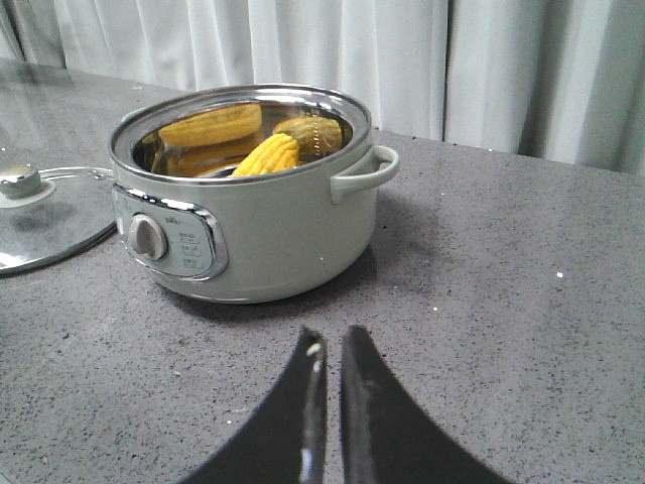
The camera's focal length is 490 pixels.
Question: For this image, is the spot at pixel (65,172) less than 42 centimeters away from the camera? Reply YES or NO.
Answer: NO

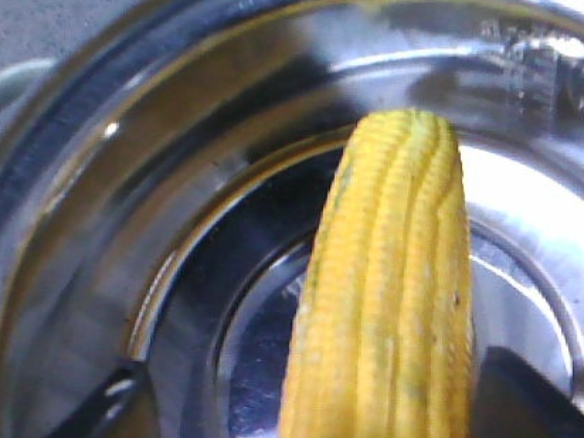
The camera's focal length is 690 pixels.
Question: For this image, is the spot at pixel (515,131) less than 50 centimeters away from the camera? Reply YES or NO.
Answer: YES

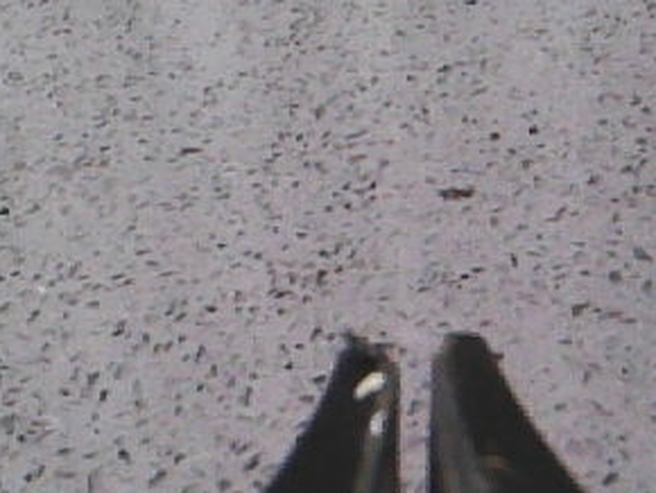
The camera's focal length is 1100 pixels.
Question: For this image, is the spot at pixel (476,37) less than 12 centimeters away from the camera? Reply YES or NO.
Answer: NO

